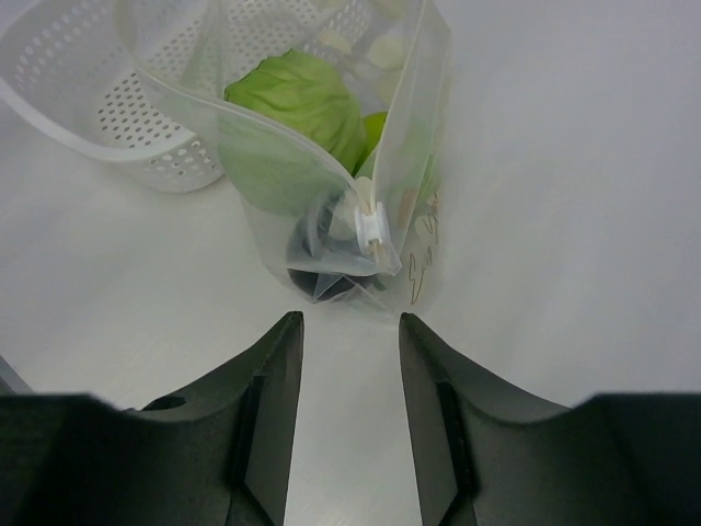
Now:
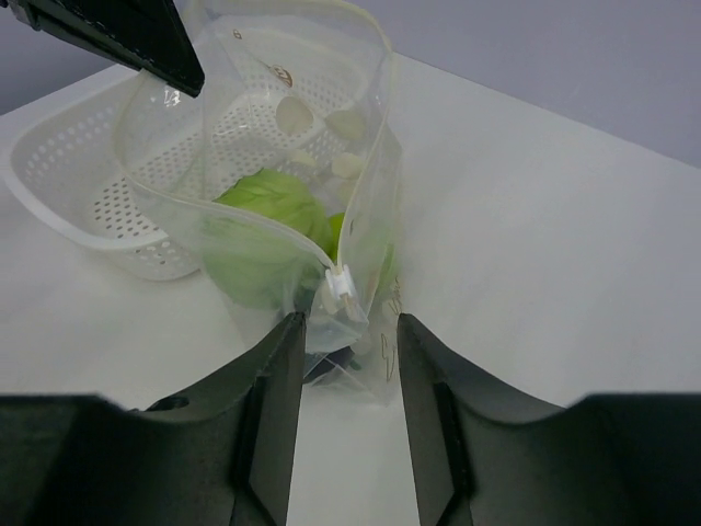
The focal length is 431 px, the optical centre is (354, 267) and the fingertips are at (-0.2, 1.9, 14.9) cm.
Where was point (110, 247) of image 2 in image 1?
[123, 158]
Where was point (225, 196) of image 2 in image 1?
[245, 79]
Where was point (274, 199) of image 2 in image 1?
[301, 87]
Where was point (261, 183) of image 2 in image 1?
[286, 66]
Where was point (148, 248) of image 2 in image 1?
[164, 157]
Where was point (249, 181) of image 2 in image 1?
[273, 63]
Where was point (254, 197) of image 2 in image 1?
[279, 83]
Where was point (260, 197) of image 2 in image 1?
[285, 83]
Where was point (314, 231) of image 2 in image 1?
[346, 128]
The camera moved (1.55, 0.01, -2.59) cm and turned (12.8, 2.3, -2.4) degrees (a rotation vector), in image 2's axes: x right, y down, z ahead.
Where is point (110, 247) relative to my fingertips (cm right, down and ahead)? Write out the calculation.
Same point in image 1: (123, 158)
Lens distortion: small
Without the rotation = (123, 158) rotated by (-12.8, -2.3, 2.4) degrees = (111, 246)
Shift in x = 111 - 110 = 1 px, too small to triangulate
Depth by eye: about 32.8 cm
Right of the camera: about -18.9 cm
Down from the camera: about -1.6 cm
From the fingertips = (right, down, depth) - fingertips = (-18.9, -1.6, 32.8) - (-0.2, 1.9, 14.9) = (-18.7, -3.5, 17.9) cm
If I closed now, would that point be between the fingertips? no
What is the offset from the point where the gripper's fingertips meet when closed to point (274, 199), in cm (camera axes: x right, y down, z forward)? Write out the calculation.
Same point in image 1: (301, 87)
Lens distortion: small
Without the rotation = (301, 87) rotated by (-12.8, -2.3, 2.4) degrees = (292, 189)
Shift in x = 292 - 274 = 18 px
Pixels from centre = 292 - 354 = -62 px
Depth = (focal length * move right - pixels from centre * move ahead) / shift = (431 * 1.55 - (-62) * (-2.59)) / 18 = (668.05 - 160.58) / 18 = 507.47 / 18 = 28.2 cm
Right of the camera = (x - centre x) * depth / focal length = (274 - 354) * 28.2 / 431 = -5.2 cm
Down from the camera = (y - centre y) * depth / focal length = (199 - 267) * 28.2 / 431 = -4.4 cm
From the fingertips = (right, down, depth) - fingertips = (-5.2, -4.4, 28.2) - (-0.2, 1.9, 14.9) = (-5.0, -6.3, 13.3) cm
If I closed now, would that point be between the fingertips? no
